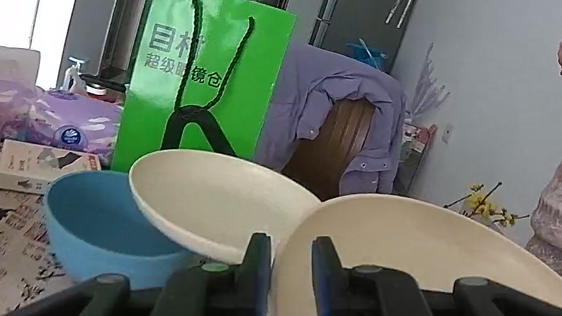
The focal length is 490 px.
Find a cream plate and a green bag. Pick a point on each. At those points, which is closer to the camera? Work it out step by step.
Cream plate: pixel (427, 241), depth: about 23.5 cm
Green bag: pixel (210, 50), depth: about 54.6 cm
Compare the depths: 23.5 < 54.6
Closer: cream plate
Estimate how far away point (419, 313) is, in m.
0.08
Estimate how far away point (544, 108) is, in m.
1.37
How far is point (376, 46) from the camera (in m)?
3.10
